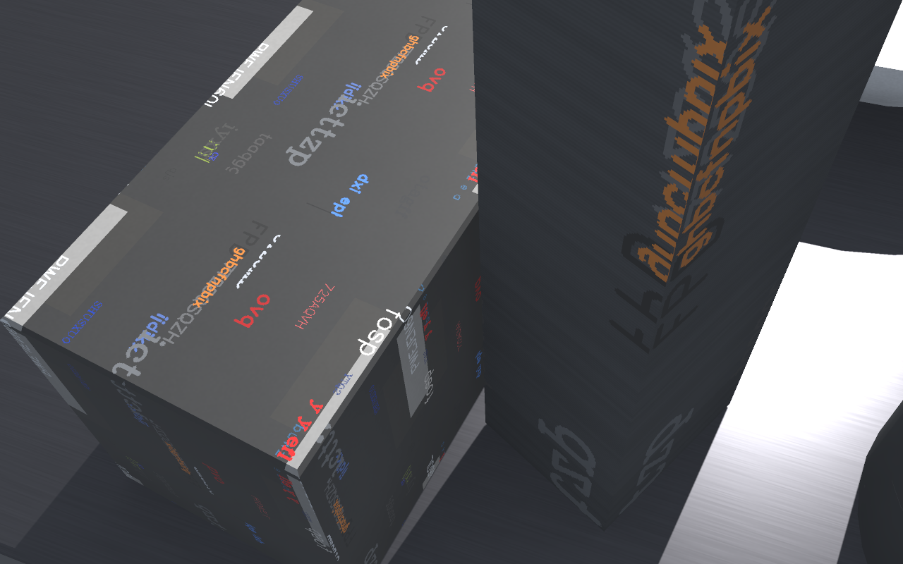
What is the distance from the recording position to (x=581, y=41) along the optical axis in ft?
0.374

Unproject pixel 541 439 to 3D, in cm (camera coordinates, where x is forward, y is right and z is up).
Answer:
(20.8, 2.0, -3.5)

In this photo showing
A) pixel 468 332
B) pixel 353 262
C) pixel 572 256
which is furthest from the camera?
pixel 468 332

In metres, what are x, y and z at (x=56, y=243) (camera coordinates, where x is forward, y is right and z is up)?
(0.269, -0.113, 0.011)

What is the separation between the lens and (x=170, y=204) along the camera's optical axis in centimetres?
18.2

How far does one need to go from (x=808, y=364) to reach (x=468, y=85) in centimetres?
11.3

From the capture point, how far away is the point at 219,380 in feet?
0.521

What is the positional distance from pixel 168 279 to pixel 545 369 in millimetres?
73

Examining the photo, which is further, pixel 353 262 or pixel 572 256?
pixel 353 262

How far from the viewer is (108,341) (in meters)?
0.164

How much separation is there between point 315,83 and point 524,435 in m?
0.090

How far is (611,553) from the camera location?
0.211 metres

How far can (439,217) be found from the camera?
0.177 meters

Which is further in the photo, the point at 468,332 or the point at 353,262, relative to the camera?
the point at 468,332

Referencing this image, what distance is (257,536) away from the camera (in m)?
0.202

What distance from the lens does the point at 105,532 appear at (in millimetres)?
219

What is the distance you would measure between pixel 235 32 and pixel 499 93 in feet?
0.680

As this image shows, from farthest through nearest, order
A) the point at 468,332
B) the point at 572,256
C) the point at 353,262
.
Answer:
the point at 468,332, the point at 353,262, the point at 572,256

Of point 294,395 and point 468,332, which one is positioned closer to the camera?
point 294,395

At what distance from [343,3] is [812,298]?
5.55 inches

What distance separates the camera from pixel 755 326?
195mm

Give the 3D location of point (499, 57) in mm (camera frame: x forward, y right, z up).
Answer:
(129, 7, 31)

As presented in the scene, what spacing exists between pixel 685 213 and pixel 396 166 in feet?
0.255
